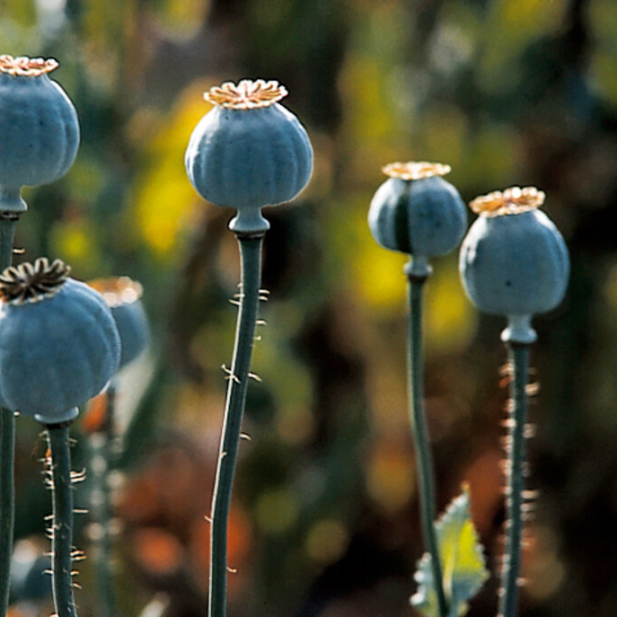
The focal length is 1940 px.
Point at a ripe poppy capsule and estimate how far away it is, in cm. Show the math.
Pixel: (44, 340)
Opposite edges: (24, 264), (62, 421)
Size in pixels = sqrt((62 - 24)**2 + (421 - 264)**2) = 162 px
True size ~ 4.4 cm
Distance = focal length * true size / size in pixels = 1940 * 4.4 / 162 = 52.7 cm
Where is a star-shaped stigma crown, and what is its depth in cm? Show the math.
Pixel: (246, 93)
Opposite edges: (202, 97), (287, 92)
Size in pixels = sqrt((287 - 202)**2 + (97 - 92)**2) = 85 px
True size ~ 2.5 cm
Distance = focal length * true size / size in pixels = 1940 * 2.5 / 85 = 57.1 cm
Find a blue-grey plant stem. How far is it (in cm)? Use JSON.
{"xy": [2, 467], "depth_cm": 57.6}
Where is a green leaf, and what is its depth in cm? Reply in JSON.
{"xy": [453, 564], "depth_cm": 70.5}
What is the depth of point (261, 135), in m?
0.570
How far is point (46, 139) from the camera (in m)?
0.570
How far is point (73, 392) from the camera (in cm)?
53.3
